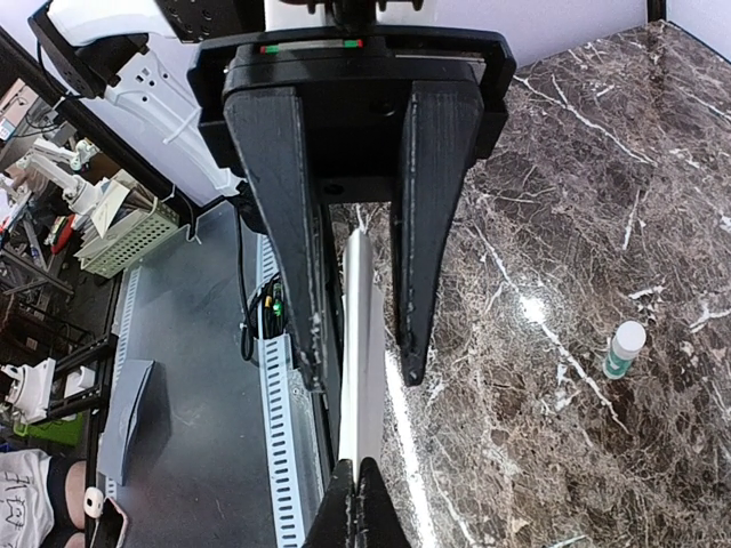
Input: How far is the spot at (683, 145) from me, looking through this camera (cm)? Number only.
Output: 35
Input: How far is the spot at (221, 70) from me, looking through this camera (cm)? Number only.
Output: 10
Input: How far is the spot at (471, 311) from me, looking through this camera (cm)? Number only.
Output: 40
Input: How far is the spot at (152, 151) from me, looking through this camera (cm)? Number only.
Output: 62
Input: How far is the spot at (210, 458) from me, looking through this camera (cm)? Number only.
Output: 45
